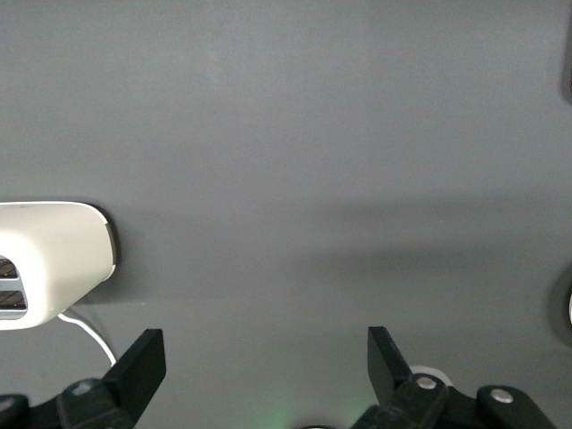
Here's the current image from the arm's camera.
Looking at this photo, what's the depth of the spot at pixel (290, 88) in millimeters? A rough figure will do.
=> Roughly 483 mm
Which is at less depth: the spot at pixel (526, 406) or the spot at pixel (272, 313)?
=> The spot at pixel (526, 406)
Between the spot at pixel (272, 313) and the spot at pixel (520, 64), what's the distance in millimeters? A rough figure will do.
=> Roughly 506 mm
